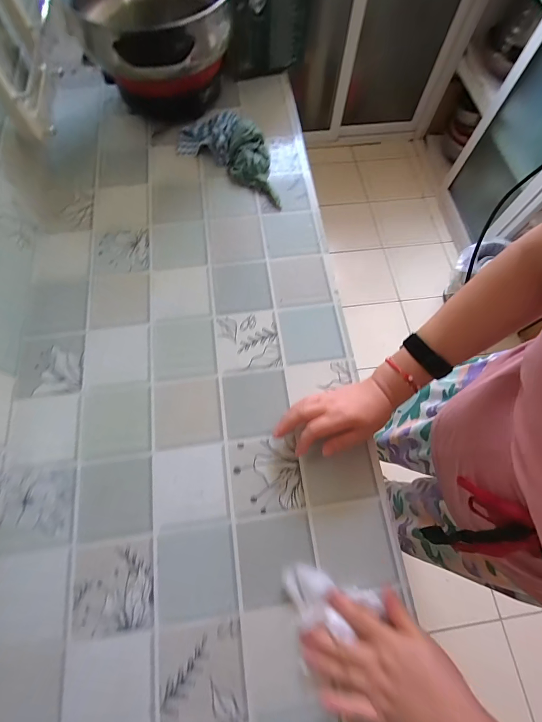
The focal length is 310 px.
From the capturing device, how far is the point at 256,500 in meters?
0.410

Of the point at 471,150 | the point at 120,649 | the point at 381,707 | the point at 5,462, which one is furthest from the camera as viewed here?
the point at 471,150

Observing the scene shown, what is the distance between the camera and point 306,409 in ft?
1.308

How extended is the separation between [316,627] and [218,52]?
0.946 meters

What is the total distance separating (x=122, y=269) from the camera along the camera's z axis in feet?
1.763

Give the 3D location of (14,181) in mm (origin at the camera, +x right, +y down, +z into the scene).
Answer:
(-409, -286, 496)

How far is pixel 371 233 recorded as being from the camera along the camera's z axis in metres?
1.811

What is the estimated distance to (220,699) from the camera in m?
0.338

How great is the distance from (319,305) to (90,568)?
18.92 inches

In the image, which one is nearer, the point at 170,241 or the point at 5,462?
the point at 5,462

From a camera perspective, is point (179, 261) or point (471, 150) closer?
point (179, 261)

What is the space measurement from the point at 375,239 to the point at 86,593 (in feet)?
6.437

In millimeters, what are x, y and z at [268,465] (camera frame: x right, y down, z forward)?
(-3, 143, 426)

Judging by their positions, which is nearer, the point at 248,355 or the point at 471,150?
the point at 248,355

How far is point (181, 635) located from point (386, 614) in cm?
23.7

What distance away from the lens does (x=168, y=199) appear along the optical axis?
57.7 cm

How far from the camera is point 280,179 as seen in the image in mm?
609

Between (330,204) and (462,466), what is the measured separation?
163.3cm

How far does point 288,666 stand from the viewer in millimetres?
346

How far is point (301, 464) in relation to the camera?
0.425 meters

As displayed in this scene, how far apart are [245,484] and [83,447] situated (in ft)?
0.754

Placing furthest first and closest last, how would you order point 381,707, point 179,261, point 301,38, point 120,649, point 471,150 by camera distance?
point 471,150 > point 301,38 > point 179,261 > point 120,649 > point 381,707

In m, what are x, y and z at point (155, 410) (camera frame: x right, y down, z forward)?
(-0.166, 0.072, 0.450)
